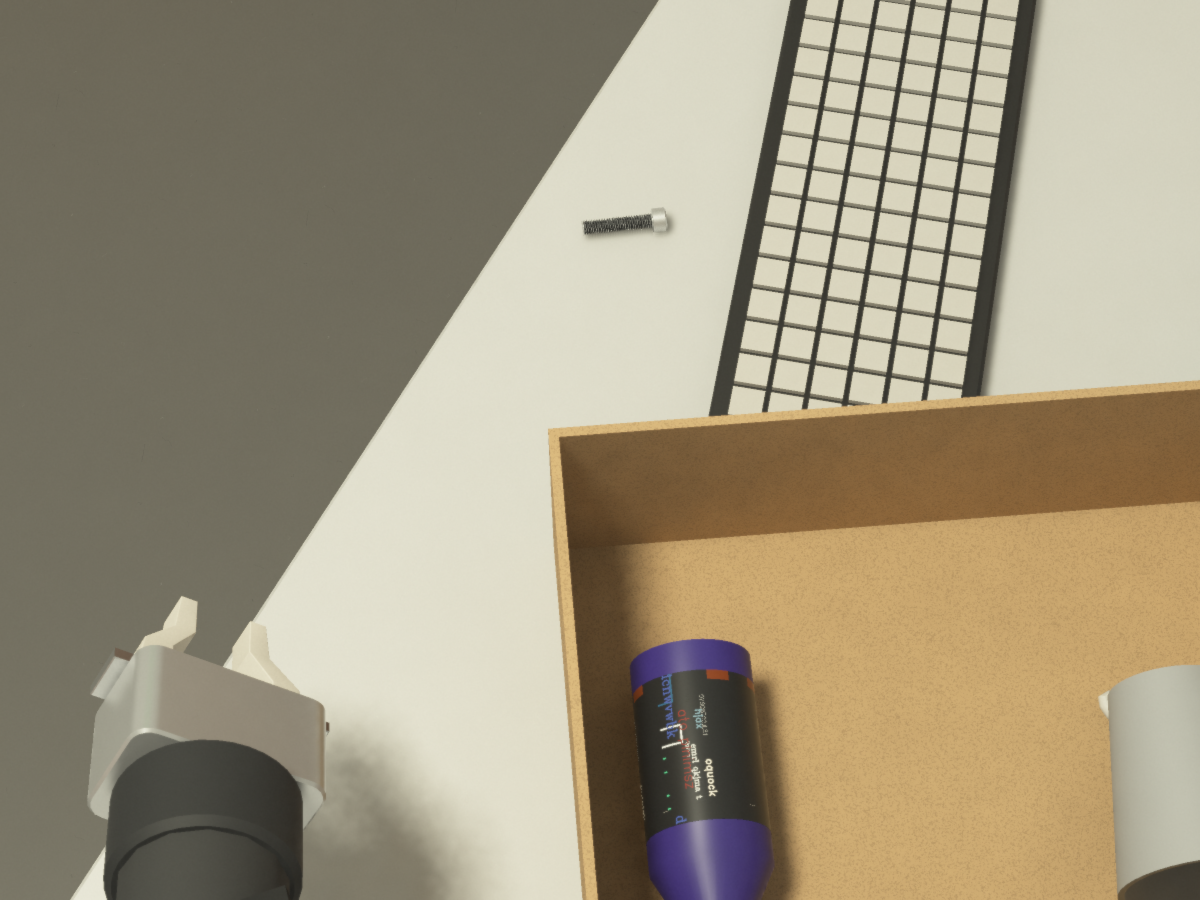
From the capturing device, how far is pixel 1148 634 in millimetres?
1211

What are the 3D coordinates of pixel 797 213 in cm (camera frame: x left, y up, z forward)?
(-10.1, 12.1, 130.4)

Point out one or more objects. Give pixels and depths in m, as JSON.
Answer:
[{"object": "keyboard", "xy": [877, 206], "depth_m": 1.309}]

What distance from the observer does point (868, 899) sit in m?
1.15

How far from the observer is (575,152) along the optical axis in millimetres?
1342

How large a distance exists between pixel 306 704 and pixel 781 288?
1.264ft

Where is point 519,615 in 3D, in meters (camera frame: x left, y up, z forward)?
(0.038, -0.079, 1.220)

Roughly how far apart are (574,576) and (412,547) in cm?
8.1

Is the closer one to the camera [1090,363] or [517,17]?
[1090,363]

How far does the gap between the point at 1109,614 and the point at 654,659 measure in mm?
228

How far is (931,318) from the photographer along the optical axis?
127.5 centimetres

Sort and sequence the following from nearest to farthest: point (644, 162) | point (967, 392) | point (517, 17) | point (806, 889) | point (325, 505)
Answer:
point (806, 889)
point (967, 392)
point (644, 162)
point (325, 505)
point (517, 17)

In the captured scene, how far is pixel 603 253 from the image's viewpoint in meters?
1.31

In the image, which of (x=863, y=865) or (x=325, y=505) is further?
(x=325, y=505)

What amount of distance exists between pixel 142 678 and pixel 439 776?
23.4cm

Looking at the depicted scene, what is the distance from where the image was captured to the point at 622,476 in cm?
116.8

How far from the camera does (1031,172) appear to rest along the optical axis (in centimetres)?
133.5

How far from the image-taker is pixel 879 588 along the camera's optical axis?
1222mm
